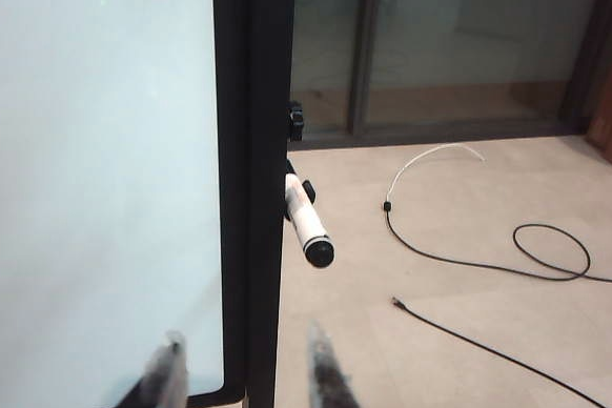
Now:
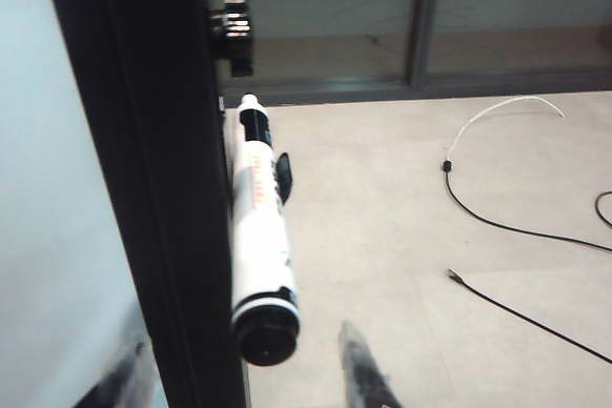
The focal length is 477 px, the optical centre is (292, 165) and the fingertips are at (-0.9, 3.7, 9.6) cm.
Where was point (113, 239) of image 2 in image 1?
[213, 236]
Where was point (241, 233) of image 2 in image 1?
[299, 216]
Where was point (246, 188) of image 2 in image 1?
[294, 197]
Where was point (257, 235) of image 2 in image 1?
[307, 216]
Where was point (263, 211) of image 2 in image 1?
[307, 206]
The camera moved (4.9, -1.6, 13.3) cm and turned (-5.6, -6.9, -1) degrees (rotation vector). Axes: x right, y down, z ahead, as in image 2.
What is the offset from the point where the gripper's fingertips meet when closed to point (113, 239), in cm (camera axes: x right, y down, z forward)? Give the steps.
Match in image 1: (213, 236)
Lens distortion: small
Without the rotation = (213, 236) rotated by (5.6, 6.9, 1) degrees = (271, 187)
Shift in x = 271 − 113 = 158 px
Pixels from centre = 271 − 292 = -21 px
Depth = (focal length × move right − pixels from centre × move ahead) ÷ shift = (477 × 4.9 − (-21) × 13.3) ÷ 158 = (2337.3 − (-279.3)) ÷ 158 = 2616.6 ÷ 158 = 16.6 cm
Right of the camera = (x − centre x) × depth ÷ focal length = (113 − 292) × 16.6 ÷ 477 = -6.2 cm
Down from the camera = (y − centre y) × depth ÷ focal length = (239 − 165) × 16.6 ÷ 477 = 2.6 cm
Offset = (right, down, depth) − fingertips = (-6.2, 2.6, 16.6) − (-0.9, 3.7, 9.6) = (-5.3, -1.1, 7.0) cm
Between the fingers? no
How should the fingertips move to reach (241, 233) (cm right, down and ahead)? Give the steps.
Match in image 1: (299, 216)
Lens distortion: small
Without the rotation = (299, 216) rotated by (5.6, 6.9, 1) degrees = (356, 170)
Shift in x = 356 − 241 = 115 px
Pixels from centre = 356 − 292 = 64 px
Depth = (focal length × move right − pixels from centre × move ahead) ÷ shift = (477 × 4.9 − 64 × 13.3) ÷ 115 = (2337.3 − 851.2) ÷ 115 = 1486.1 ÷ 115 = 12.9 cm
Right of the camera = (x − centre x) × depth ÷ focal length = (241 − 292) × 12.9 ÷ 477 = -1.4 cm
Down from the camera = (y − centre y) × depth ÷ focal length = (233 − 165) × 12.9 ÷ 477 = 1.8 cm
Offset = (right, down, depth) − fingertips = (-1.4, 1.8, 12.9) − (-0.9, 3.7, 9.6) = (-0.5, -1.9, 3.3) cm
Between the fingers? no
